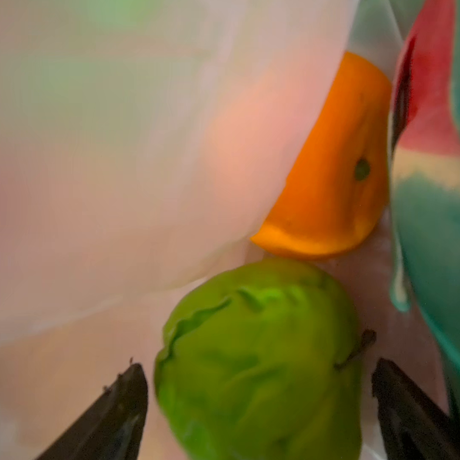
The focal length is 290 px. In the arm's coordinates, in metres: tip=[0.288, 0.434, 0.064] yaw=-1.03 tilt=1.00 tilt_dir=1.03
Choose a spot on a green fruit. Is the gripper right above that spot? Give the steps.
Green fruit: pixel (259, 404)
Going straight down, the gripper lands at: (259, 376)
Error right in the image ≈ 0.012 m
Error up in the image ≈ -0.004 m
Image right, in the arm's axes = (cos(yaw), sin(yaw)) = (cos(-1.03), sin(-1.03)) = (0.515, -0.857)
Image up, in the arm's axes = (-sin(yaw), cos(yaw)) = (0.857, 0.515)
Move = error right · image right + error up · image up = 0.012 · (0.515, -0.857) + (-0.004) · (0.857, 0.515) = (0.003, -0.012) m
Goal = tip + move = (0.288, 0.434) + (0.003, -0.012) = (0.291, 0.422) m
Length of the move = √(0.003² + (-0.012)²) = 0.012 m
Lined up (within 0.02 m)? 0.012 < 0.02, so yes
